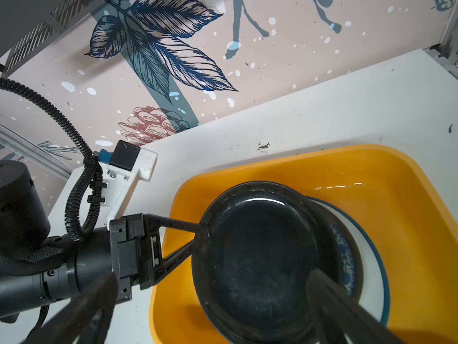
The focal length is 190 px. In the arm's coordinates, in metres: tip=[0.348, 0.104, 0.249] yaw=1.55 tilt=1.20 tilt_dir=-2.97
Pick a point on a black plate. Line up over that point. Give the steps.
Black plate: pixel (260, 252)
Going straight down, the gripper lands at: (271, 310)
Error right in the picture ≈ -0.002 m
Error up in the picture ≈ 0.048 m
Picture right, in the arm's axes = (cos(yaw), sin(yaw)) = (cos(1.55), sin(1.55)) = (0.021, 1.000)
Picture up, in the arm's axes = (-sin(yaw), cos(yaw)) = (-1.000, 0.021)
Move = error right * picture right + error up * picture up = -0.002 * (0.021, 1.000) + 0.048 * (-1.000, 0.021) = (-0.048, -0.001) m
New position = tip + move = (0.348, 0.104) + (-0.048, -0.001) = (0.300, 0.103) m
Distance to move = sqrt((-0.048)^2 + (-0.001)^2) = 0.048 m
Already lined up (within 0.02 m)? 0.048 >= 0.02, so no
